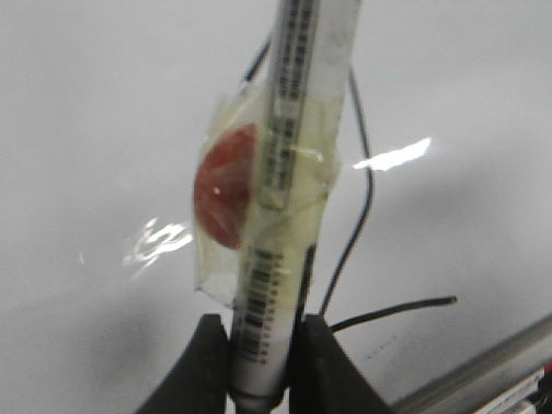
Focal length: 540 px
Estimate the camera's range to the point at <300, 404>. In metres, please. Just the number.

0.097

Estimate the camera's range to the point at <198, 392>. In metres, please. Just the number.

0.081

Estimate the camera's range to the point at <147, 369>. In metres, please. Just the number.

0.204

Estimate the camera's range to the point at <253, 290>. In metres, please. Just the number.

0.106

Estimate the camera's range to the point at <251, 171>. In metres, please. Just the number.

0.102

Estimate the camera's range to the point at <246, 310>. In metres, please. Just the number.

0.108

